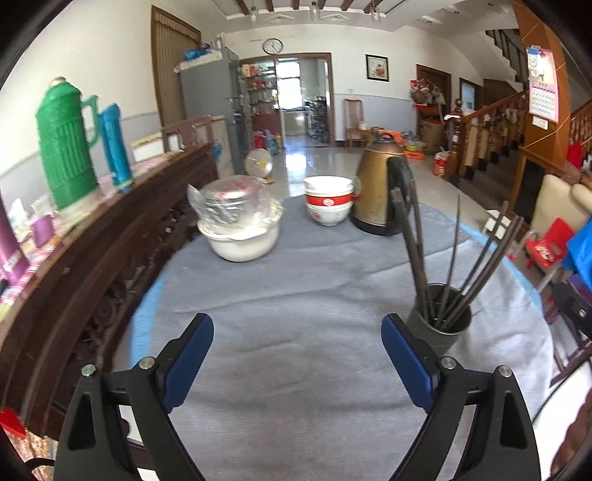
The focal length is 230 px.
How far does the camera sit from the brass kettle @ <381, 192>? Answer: The depth is 47.1 centimetres.
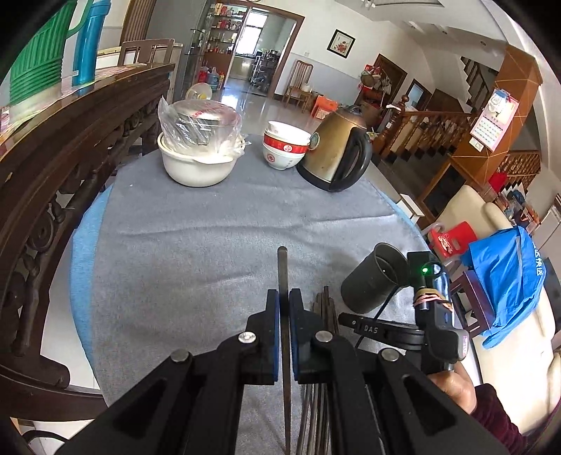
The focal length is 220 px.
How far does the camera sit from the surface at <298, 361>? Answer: The depth is 6.8 centimetres.
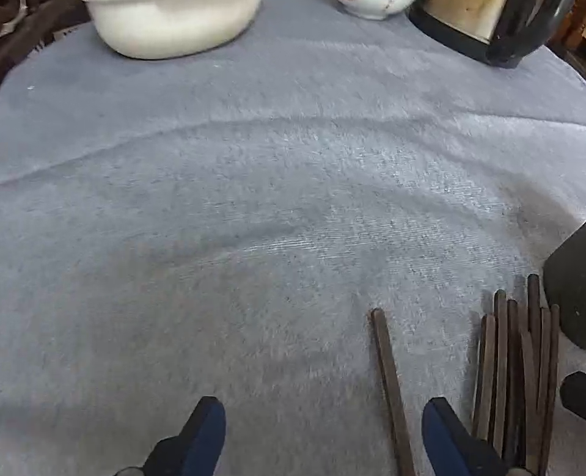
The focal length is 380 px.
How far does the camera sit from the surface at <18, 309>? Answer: The depth is 15.9 centimetres.
